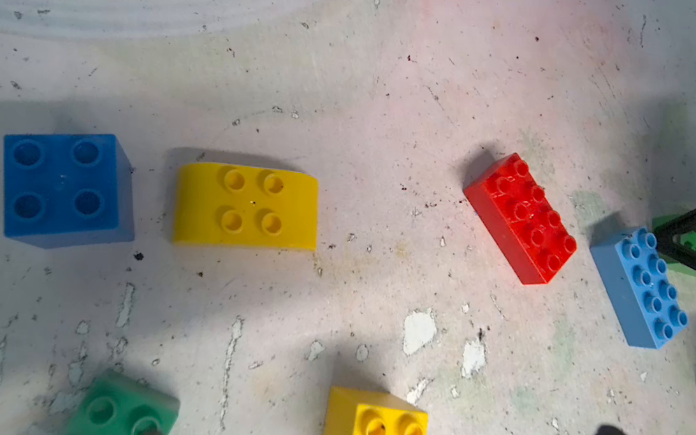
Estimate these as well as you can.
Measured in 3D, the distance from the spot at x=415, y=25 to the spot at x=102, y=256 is 19.7 centimetres.
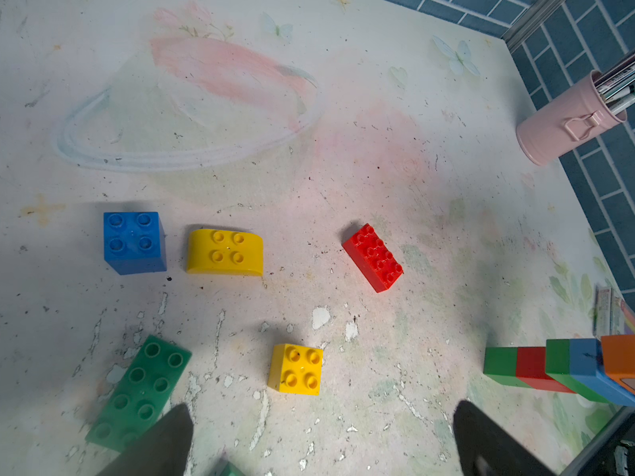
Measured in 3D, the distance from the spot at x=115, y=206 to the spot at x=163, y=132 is 8.1 centimetres.
